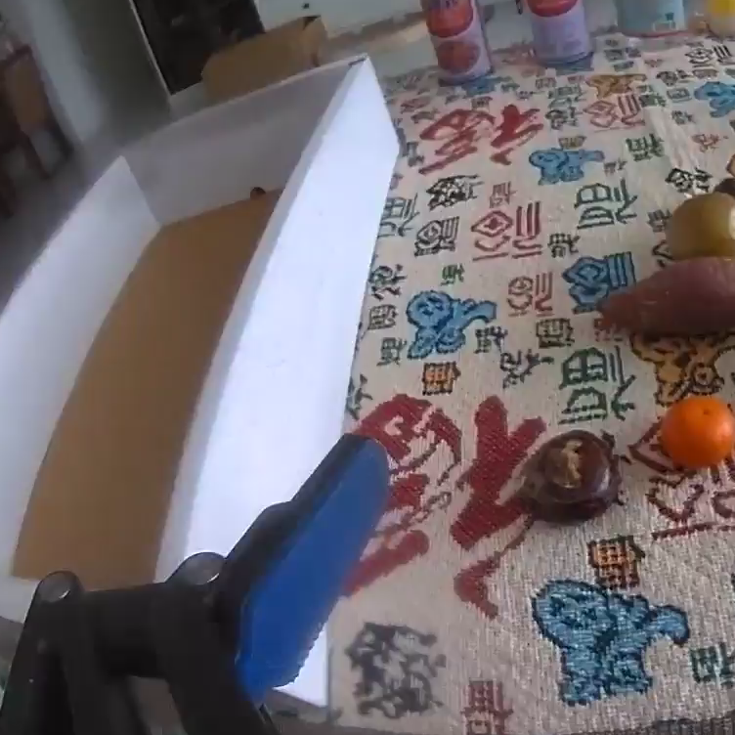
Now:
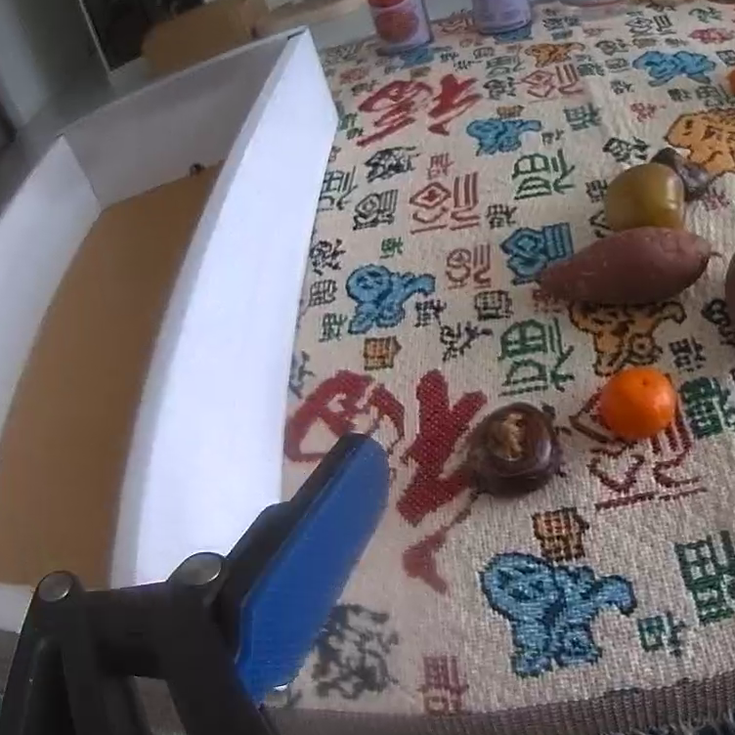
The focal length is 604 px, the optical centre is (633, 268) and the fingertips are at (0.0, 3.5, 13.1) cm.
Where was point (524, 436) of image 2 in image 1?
[583, 463]
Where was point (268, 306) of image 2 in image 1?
[326, 328]
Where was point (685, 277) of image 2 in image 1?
out of view
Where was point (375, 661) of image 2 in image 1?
[420, 683]
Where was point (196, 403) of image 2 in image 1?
[248, 422]
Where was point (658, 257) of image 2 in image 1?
[721, 287]
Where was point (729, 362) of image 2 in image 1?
out of view
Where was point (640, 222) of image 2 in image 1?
[703, 252]
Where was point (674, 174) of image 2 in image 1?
out of view
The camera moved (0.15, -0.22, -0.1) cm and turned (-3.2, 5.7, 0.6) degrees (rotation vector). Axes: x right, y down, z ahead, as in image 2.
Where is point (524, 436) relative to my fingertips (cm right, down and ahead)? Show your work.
Same point in image 1: (583, 463)
Lens distortion: small
With the camera's turn undone = (583, 463) rotated by (3.2, -5.7, -0.6) degrees = (525, 429)
Parallax in y = 429 - 436 = -7 px, too small to triangulate
Depth ~ 25.1 cm
Right of the camera ~ -4.7 cm
Down from the camera ~ 7.2 cm
From the fingertips = (right, down, depth) - fingertips = (-4.7, 7.2, 25.1) - (0.0, 3.5, 13.1) = (-4.7, 3.7, 12.0) cm
If I closed now, would that point be between the fingertips? no
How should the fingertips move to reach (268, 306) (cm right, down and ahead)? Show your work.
Same point in image 1: (326, 328)
Lens distortion: too large to triangulate
Depth ~ 29.5 cm
Right of the camera ~ -20.6 cm
Down from the camera ~ 2.1 cm
From the fingertips = (right, down, depth) - fingertips = (-20.6, 2.1, 29.5) - (0.0, 3.5, 13.1) = (-20.6, -1.4, 16.4) cm
If I closed now, would that point be between the fingertips? no
